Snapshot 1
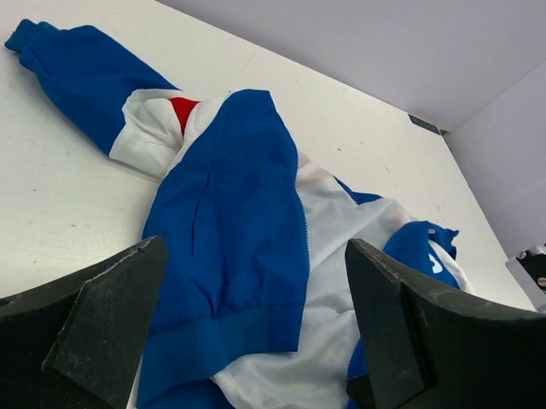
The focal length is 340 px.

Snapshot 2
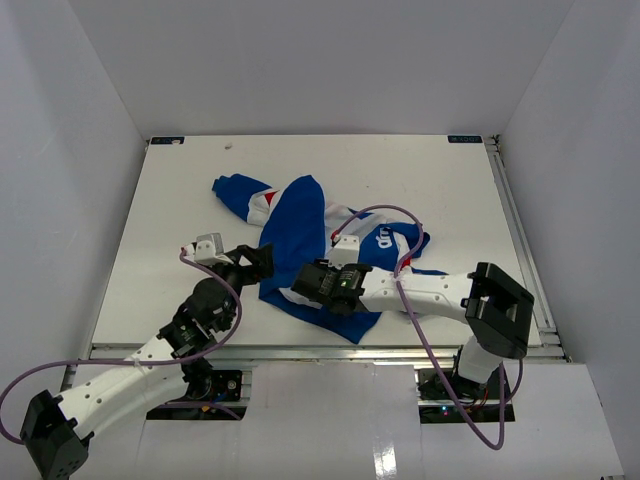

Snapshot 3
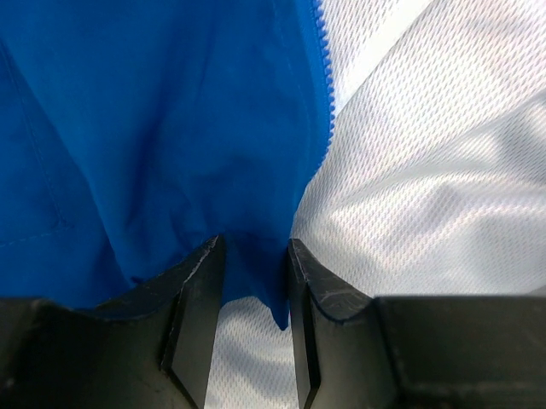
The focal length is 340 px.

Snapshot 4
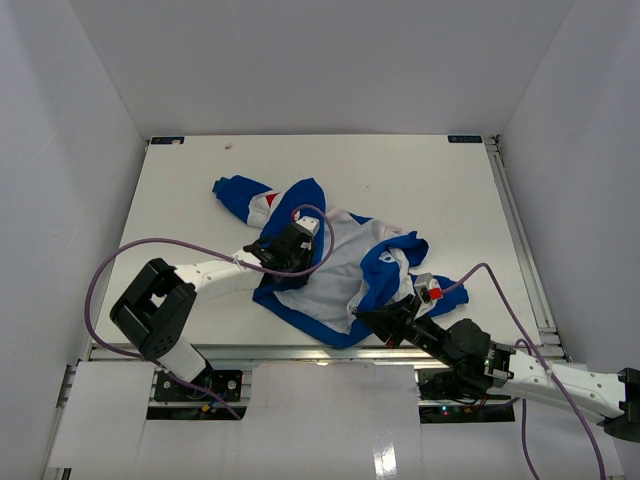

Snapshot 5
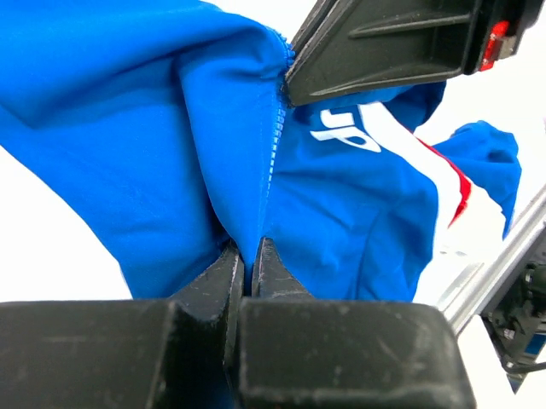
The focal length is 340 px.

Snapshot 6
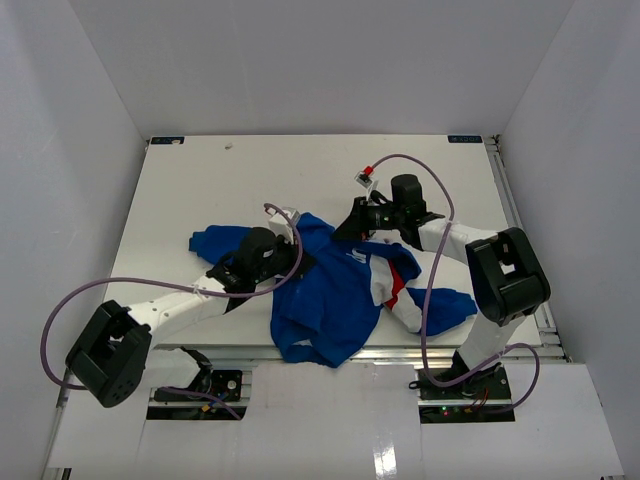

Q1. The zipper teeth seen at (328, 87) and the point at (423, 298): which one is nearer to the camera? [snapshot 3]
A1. the point at (423, 298)

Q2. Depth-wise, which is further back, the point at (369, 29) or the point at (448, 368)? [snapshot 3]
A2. the point at (369, 29)

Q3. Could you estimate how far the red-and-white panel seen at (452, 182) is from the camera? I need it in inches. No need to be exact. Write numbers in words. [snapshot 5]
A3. ten inches

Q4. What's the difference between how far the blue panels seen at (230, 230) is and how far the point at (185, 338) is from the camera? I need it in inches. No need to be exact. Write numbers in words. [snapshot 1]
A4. three inches

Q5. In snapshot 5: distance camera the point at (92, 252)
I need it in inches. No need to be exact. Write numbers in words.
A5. eight inches

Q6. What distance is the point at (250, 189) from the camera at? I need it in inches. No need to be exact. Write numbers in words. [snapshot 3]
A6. five inches

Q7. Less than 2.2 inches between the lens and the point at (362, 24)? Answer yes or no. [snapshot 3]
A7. no

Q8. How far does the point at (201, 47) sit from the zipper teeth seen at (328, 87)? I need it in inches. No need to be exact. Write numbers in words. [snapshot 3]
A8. two inches

